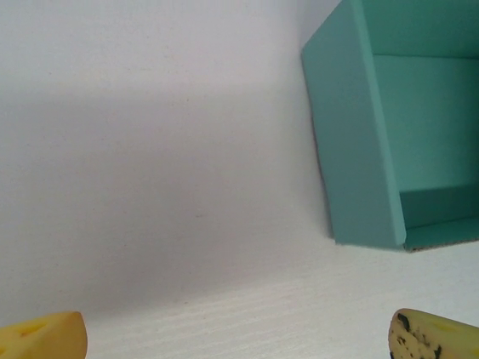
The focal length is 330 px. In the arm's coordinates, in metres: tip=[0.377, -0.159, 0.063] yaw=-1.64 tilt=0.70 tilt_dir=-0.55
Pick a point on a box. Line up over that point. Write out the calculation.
Box: pixel (407, 76)
Spot straight below the gripper: (195, 303)
Offset right in the picture ≈ 0.119 m
Offset up in the picture ≈ 0.120 m
Picture right, in the arm's axes = (cos(yaw), sin(yaw)) = (cos(-1.64), sin(-1.64)) = (-0.069, -0.998)
Picture up, in the arm's axes = (-sin(yaw), cos(yaw)) = (0.998, -0.069)
Move = offset right * picture right + offset up * picture up = 0.119 * (-0.069, -0.998) + 0.120 * (0.998, -0.069) = (0.112, -0.127) m
Target = tip + move = (0.377, -0.159) + (0.112, -0.127) = (0.489, -0.286) m
Distance to move = sqrt(0.112^2 + (-0.127)^2) = 0.169 m
Lined up to begin with (within 0.02 m)? 0.169 >= 0.02, so no
